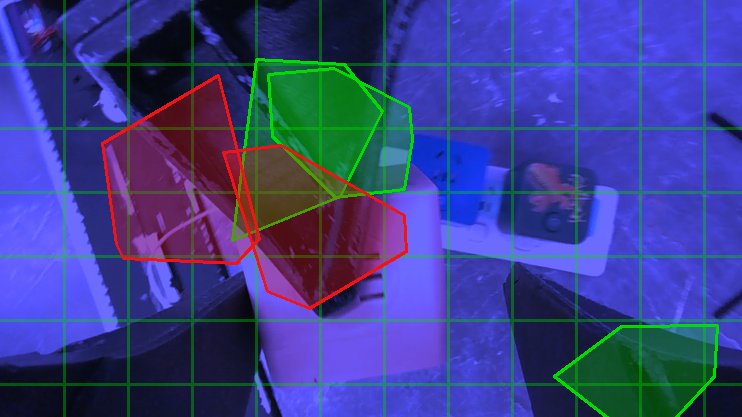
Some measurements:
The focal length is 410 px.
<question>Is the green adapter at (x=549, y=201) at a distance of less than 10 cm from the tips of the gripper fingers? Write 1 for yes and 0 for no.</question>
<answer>0</answer>
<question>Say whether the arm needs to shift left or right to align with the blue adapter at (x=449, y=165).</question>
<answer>Right</answer>
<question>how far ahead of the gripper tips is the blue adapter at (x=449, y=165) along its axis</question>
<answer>13.9 cm</answer>
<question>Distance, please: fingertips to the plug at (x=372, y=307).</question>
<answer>2.8 cm</answer>
